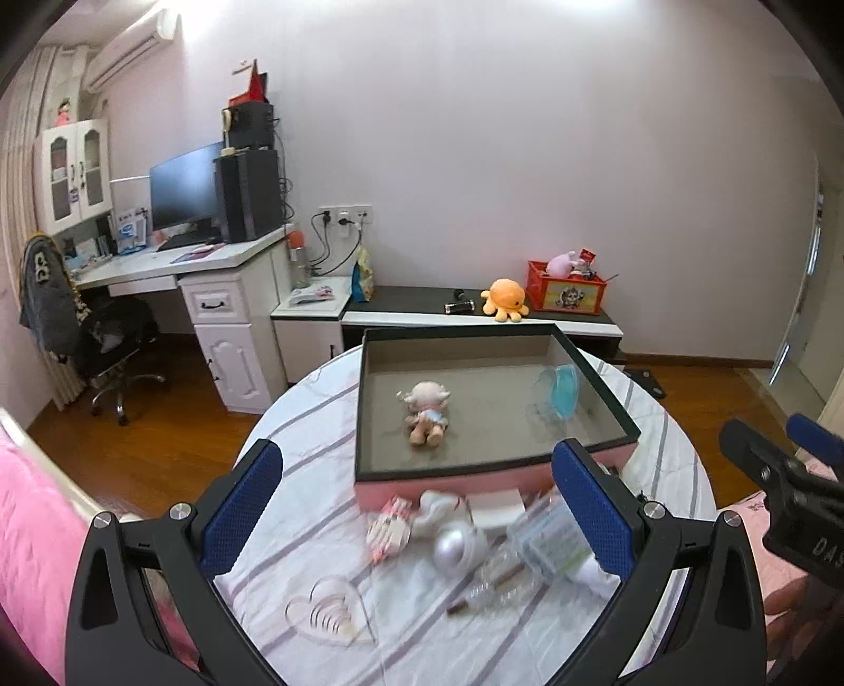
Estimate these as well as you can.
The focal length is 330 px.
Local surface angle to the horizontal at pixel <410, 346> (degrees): 79°
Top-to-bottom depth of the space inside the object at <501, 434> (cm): 4.9 centimetres
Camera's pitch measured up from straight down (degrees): 58°
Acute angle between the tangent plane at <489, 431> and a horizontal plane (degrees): 0°
